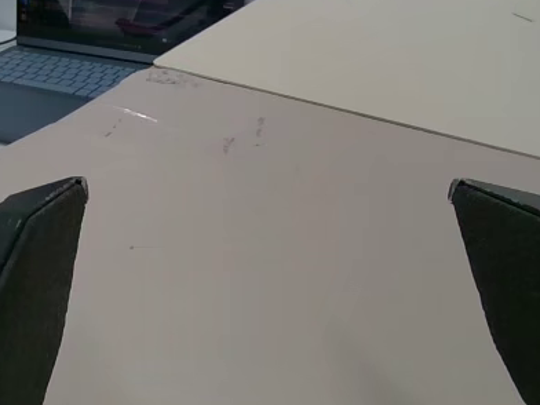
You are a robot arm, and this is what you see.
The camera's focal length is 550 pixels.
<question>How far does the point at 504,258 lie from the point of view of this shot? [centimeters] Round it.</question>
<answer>About 9 cm.</answer>
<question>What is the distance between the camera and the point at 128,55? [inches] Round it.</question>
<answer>About 29 in.</answer>
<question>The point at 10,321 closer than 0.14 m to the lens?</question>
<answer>Yep.</answer>
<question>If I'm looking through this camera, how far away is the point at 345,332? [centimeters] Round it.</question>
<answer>About 17 cm.</answer>
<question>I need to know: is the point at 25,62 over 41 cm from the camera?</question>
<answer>Yep.</answer>
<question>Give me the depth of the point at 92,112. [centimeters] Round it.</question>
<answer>About 29 cm.</answer>
